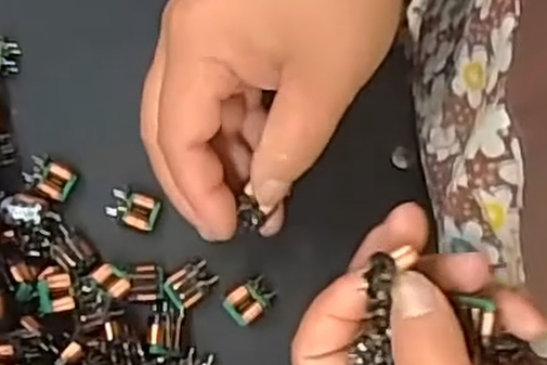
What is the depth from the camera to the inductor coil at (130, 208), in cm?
32.6
